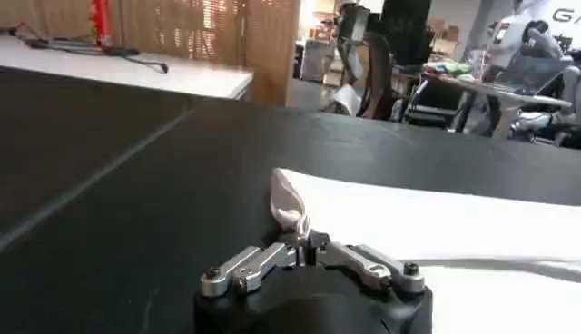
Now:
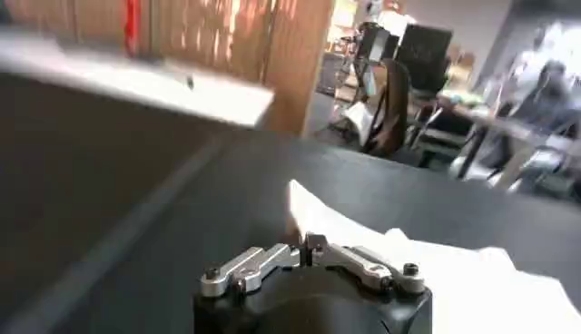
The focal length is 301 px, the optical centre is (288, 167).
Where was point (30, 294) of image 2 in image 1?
out of view
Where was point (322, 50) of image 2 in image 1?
[296, 23]
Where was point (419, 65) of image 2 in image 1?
[401, 39]
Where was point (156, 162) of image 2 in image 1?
[122, 131]
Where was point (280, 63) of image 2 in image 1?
[257, 43]
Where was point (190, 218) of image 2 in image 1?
[153, 173]
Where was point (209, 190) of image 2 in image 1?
[176, 150]
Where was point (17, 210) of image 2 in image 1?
out of view
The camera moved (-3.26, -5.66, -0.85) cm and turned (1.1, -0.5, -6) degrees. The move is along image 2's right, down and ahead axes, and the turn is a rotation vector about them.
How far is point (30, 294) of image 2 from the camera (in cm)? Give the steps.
Same point in image 1: out of view, so can't triangulate
Estimated depth ≈ 20.4 cm
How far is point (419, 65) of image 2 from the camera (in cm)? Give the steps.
Same point in image 1: (401, 39)
Lens distortion: small
Without the rotation = (401, 39) rotated by (-1.1, 0.5, 6) degrees = (416, 58)
Parallax in y = 58 - 65 = -7 px, too small to triangulate
Estimated depth ≈ 230.4 cm
